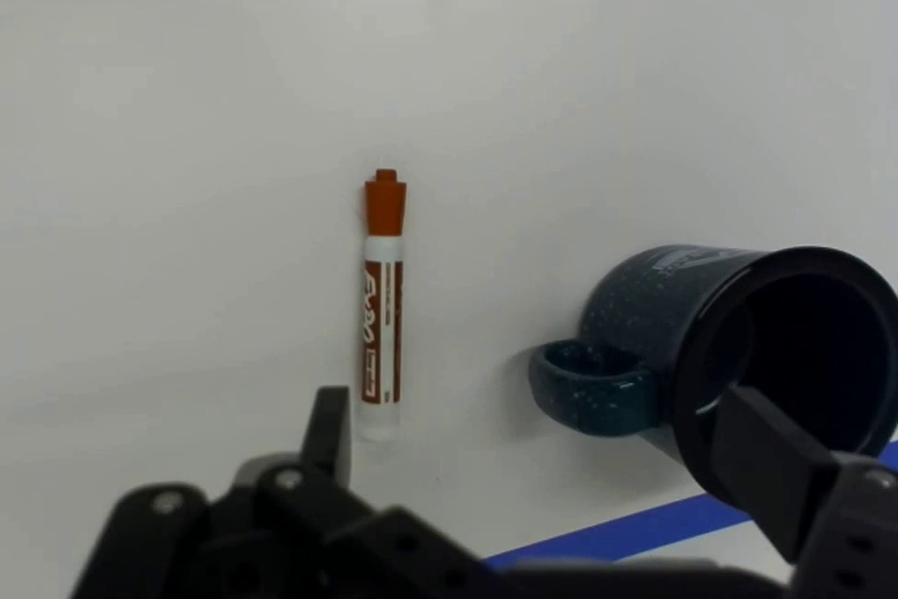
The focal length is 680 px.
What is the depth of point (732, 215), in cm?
34.2
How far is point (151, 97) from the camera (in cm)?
28.6
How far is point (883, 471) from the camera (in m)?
0.118
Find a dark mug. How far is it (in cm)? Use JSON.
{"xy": [708, 317], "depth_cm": 25.0}
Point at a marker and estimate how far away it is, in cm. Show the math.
Location: (383, 188)
Endpoints: (378, 441), (386, 169)
Apparent size = √((386 - 378)² + (441 - 169)²) = 272 px
True size ≈ 12.8 cm
Depth = focal length × true size / apparent size = 680 × 12.8 / 272 = 32.0 cm
